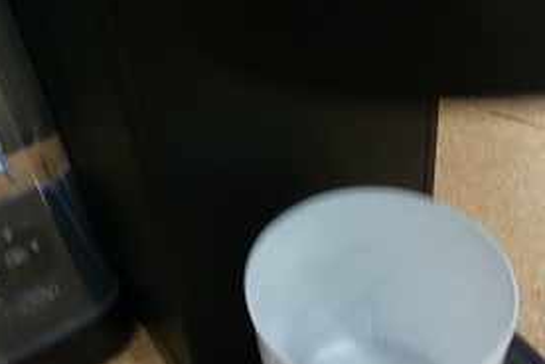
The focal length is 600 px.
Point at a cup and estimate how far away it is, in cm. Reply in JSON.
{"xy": [382, 293], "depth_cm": 21.8}
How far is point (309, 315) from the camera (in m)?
0.218
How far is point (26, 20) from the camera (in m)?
0.193
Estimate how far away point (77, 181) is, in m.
0.245
